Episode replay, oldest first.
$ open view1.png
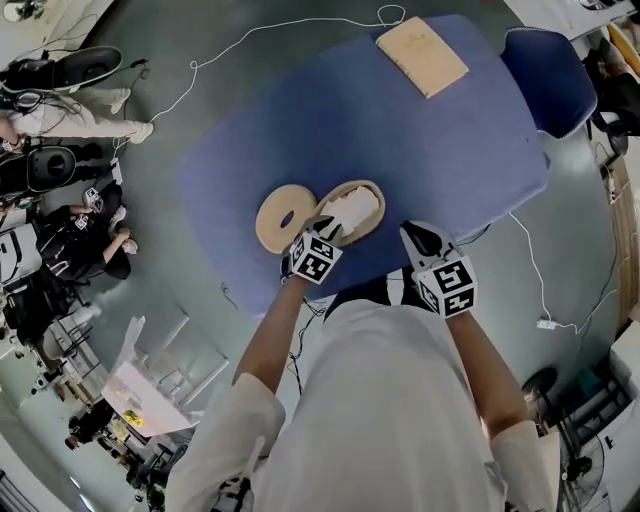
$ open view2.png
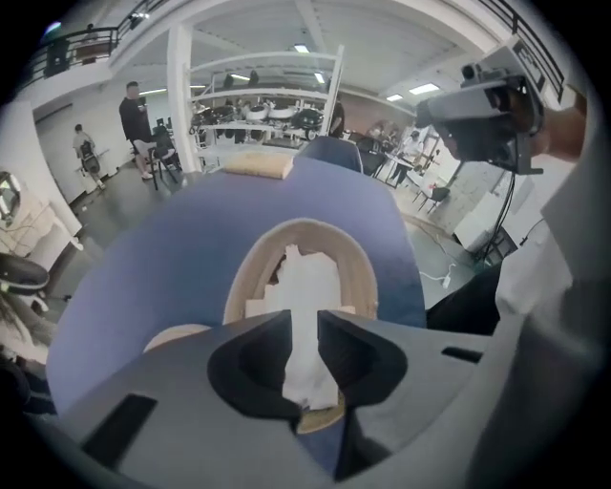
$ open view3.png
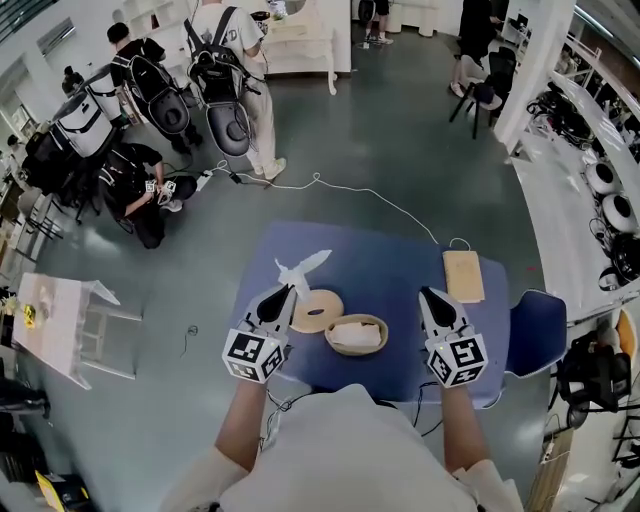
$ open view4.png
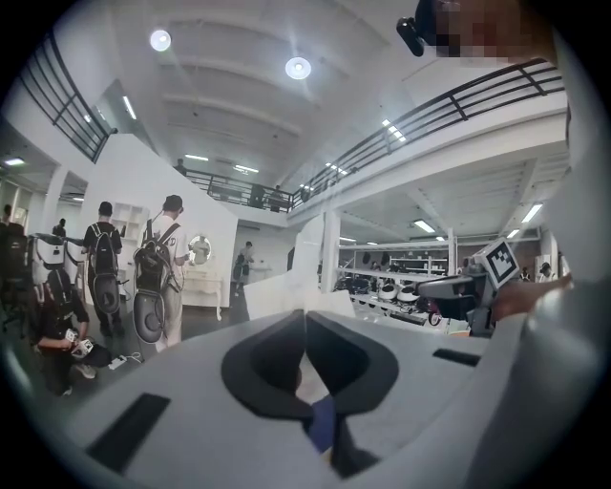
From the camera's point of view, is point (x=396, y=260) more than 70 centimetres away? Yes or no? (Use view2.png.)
no
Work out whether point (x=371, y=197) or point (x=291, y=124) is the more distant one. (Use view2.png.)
point (x=291, y=124)
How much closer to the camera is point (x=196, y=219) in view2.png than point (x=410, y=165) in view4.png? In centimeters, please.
129.8 centimetres
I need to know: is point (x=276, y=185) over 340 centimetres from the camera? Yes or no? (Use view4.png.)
yes
